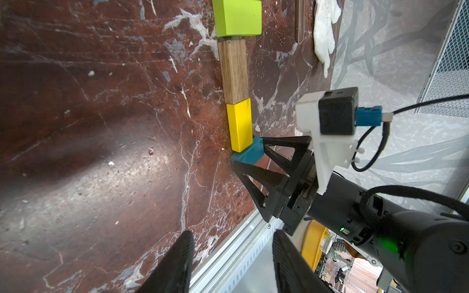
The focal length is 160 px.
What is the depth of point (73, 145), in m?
0.106
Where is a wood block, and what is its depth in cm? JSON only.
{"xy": [232, 48], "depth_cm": 16.7}
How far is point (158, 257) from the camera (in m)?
0.176
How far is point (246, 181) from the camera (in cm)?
21.8
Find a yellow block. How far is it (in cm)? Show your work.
Position in the image: (240, 122)
Edge pixels: (238, 102), (244, 149)
Apparent size = sqrt((244 - 238)^2 + (149 - 102)^2) = 47 px
True size: about 5.9 cm
Depth = focal length * true size / apparent size = 160 * 5.9 / 47 = 20.1 cm
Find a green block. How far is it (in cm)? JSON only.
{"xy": [238, 14], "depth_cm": 16.2}
